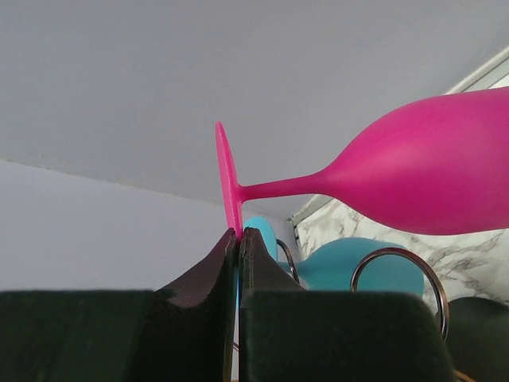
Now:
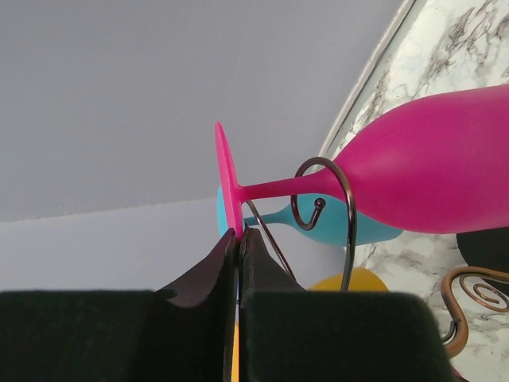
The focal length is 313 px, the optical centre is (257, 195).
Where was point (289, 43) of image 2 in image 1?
[337, 87]
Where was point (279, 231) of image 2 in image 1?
hidden
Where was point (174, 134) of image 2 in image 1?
[191, 129]
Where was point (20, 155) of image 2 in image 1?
[21, 91]
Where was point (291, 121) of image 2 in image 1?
[305, 156]
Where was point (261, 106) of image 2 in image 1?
[284, 133]
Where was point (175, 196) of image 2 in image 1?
[164, 186]
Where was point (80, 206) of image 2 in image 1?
[62, 164]
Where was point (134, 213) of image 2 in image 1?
[116, 190]
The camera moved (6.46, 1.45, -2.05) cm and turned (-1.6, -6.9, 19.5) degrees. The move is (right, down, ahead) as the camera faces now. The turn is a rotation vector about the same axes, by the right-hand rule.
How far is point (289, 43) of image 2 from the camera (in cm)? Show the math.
Same point in image 1: (337, 87)
Lens distortion: small
With the camera's turn undone = (337, 87) rotated by (1.6, 6.9, -19.5) degrees = (334, 46)
Shift in x = 334 − 289 = 45 px
Pixels from centre = 334 − 257 = 77 px
Depth = (focal length × move right − pixels from centre × move ahead) ÷ shift = (313 × 6.46 − 77 × (-2.05)) ÷ 45 = (2021.98 − (-157.85)) ÷ 45 = 2179.83 ÷ 45 = 48.4 cm
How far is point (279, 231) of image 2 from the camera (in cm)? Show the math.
Same point in image 1: hidden, so can't triangulate
Depth ≈ 69.6 cm
